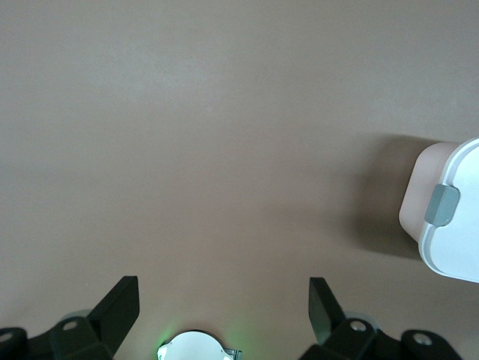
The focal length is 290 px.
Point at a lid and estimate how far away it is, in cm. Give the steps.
Location: (450, 235)
Edges: (448, 158), (448, 276)
Apparent size = 276 - 158 = 118 px
True size ≈ 18.2 cm
Distance = focal length · true size / apparent size = 290 · 18.2 / 118 = 44.7 cm
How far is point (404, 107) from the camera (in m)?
0.537
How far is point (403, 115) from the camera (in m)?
0.540
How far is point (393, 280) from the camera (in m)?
0.604
